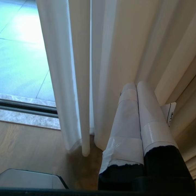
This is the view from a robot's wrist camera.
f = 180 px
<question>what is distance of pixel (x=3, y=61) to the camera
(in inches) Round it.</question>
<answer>That's 61 inches.</answer>
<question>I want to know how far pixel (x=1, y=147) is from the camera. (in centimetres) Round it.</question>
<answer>I'd estimate 118 centimetres.</answer>
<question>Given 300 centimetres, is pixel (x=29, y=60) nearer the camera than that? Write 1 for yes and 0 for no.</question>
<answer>1</answer>
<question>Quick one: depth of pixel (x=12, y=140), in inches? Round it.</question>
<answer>Approximately 48 inches.</answer>
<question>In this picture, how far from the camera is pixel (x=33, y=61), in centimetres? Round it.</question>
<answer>Roughly 155 centimetres.</answer>
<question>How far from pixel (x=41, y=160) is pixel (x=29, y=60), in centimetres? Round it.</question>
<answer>Roughly 84 centimetres in a straight line.</answer>
